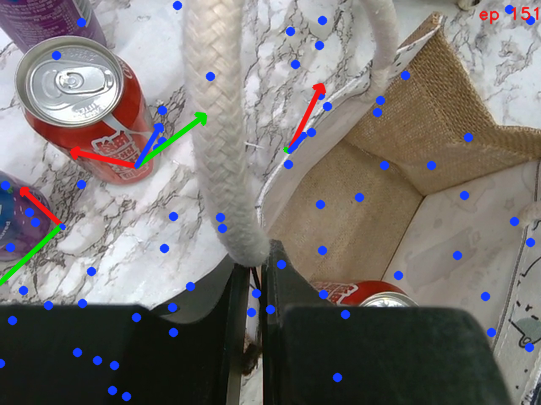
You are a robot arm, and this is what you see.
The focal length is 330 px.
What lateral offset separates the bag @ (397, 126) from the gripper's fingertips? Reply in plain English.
Roughly 10.2cm right.
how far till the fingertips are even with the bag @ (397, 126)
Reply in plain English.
Something like 12.4cm.
